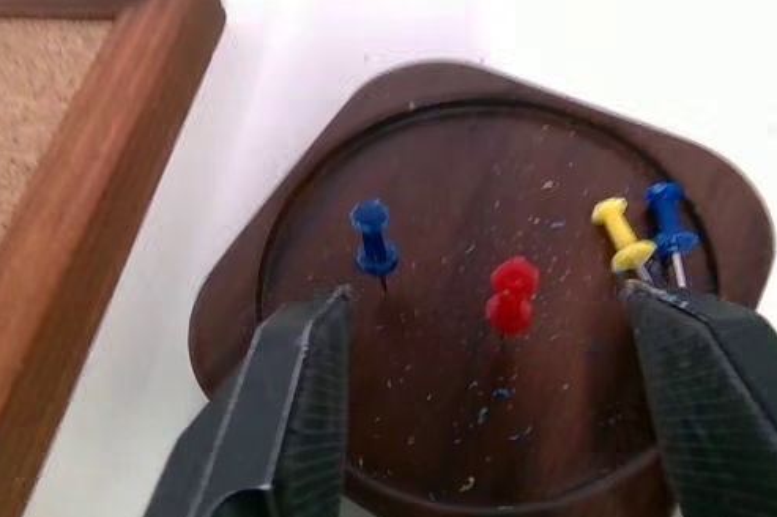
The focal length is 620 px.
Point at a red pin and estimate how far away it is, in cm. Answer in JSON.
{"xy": [511, 295], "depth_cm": 10.7}
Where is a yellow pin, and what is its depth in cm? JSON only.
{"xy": [621, 232], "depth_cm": 11.9}
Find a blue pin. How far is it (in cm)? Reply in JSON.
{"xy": [369, 237], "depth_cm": 10.2}
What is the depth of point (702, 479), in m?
0.076
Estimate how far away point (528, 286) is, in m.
0.109
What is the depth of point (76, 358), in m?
0.123
